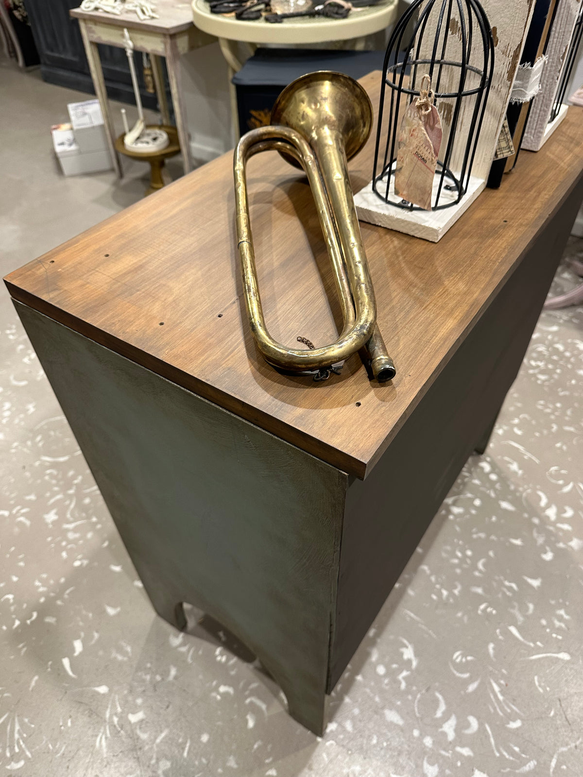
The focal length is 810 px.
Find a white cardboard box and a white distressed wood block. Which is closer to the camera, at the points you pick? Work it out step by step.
White cardboard box: pixel (76, 153), depth ~ 277.3 cm
White distressed wood block: pixel (415, 217), depth ~ 100.4 cm
Depths: 100.4 < 277.3
Answer: white distressed wood block
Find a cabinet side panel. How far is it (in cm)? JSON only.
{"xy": [208, 505], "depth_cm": 98.9}
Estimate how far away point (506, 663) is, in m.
1.378
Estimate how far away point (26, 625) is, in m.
1.435
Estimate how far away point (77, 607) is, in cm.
146.3
